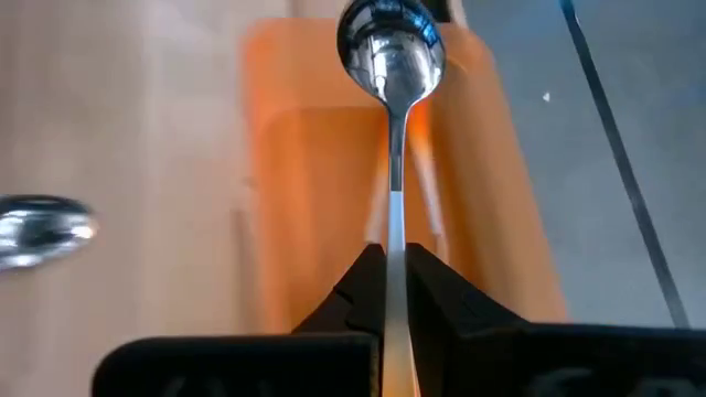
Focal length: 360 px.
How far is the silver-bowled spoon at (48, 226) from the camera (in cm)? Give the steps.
True size ≈ 3.2 cm
Edge pixels: (48, 196), (48, 258)
Apparent size = 258 - 196 = 62 px
Distance = focal length · true size / apparent size = 360 · 3.2 / 62 = 18.6 cm
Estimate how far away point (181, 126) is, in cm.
20.8
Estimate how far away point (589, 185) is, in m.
1.426
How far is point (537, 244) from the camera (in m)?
0.176
